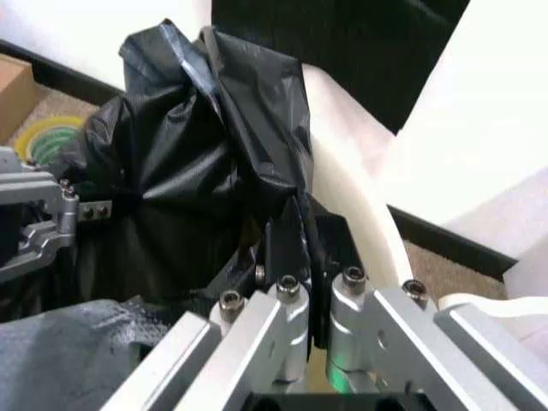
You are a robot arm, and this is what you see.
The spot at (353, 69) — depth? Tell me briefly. 0.381 metres from the camera.
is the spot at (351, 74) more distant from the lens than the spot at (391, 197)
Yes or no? No.
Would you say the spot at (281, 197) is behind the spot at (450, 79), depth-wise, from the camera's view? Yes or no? No.
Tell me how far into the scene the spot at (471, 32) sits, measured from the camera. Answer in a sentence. The camera is 0.347 metres from the spot at (471, 32).
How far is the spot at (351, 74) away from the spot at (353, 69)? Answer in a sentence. That's roughly 0.007 metres.
